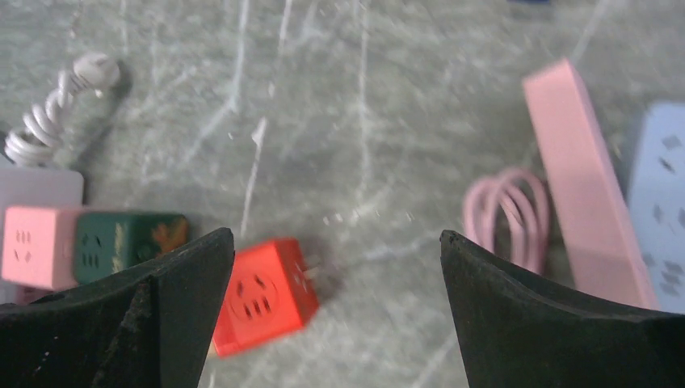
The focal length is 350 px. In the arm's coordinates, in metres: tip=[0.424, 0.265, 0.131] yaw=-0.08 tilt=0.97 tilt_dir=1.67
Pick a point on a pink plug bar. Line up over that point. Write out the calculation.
Pink plug bar: at (605, 258)
Where the gripper would land: (383, 228)
Gap right in the image ~ 0.122 m
Gap up in the image ~ -0.013 m
Image right, in the arm's axes = (cos(yaw), sin(yaw)) = (cos(-0.08), sin(-0.08)) = (0.997, -0.080)
Image up, in the arm's axes = (-sin(yaw), cos(yaw)) = (0.080, 0.997)
Move = gap right * image right + gap up * image up = 0.122 * (0.997, -0.080) + (-0.013) * (0.080, 0.997) = (0.121, -0.023) m
New position = tip + move = (0.424, 0.265) + (0.121, -0.023) = (0.545, 0.242) m
Distance to move = sqrt(0.121**2 + (-0.023)**2) = 0.123 m
Lined up to begin with (within 0.02 m)? 0.123 >= 0.02, so no
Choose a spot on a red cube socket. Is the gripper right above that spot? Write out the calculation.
Red cube socket: at (270, 306)
Where the gripper would land: (383, 228)
Gap right in the image ~ -0.060 m
Gap up in the image ~ -0.047 m
Image right, in the arm's axes = (cos(yaw), sin(yaw)) = (cos(-0.08), sin(-0.08)) = (0.997, -0.080)
Image up, in the arm's axes = (-sin(yaw), cos(yaw)) = (0.080, 0.997)
Move = gap right * image right + gap up * image up = -0.060 * (0.997, -0.080) + (-0.047) * (0.080, 0.997) = (-0.064, -0.042) m
New position = tip + move = (0.424, 0.265) + (-0.064, -0.042) = (0.360, 0.223) m
Distance to move = sqrt((-0.064)**2 + (-0.042)**2) = 0.077 m
Lined up (within 0.02 m)? 0.077 >= 0.02, so no
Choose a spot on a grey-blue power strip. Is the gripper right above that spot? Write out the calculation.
Grey-blue power strip: at (653, 171)
Where the gripper would land: (383, 228)
Gap right in the image ~ 0.164 m
Gap up in the image ~ 0.034 m
Image right, in the arm's axes = (cos(yaw), sin(yaw)) = (cos(-0.08), sin(-0.08)) = (0.997, -0.080)
Image up, in the arm's axes = (-sin(yaw), cos(yaw)) = (0.080, 0.997)
Move = gap right * image right + gap up * image up = 0.164 * (0.997, -0.080) + 0.034 * (0.080, 0.997) = (0.166, 0.021) m
New position = tip + move = (0.424, 0.265) + (0.166, 0.021) = (0.590, 0.286) m
Distance to move = sqrt(0.166**2 + 0.021**2) = 0.167 m
Lined up (within 0.02 m)? 0.167 >= 0.02, so no
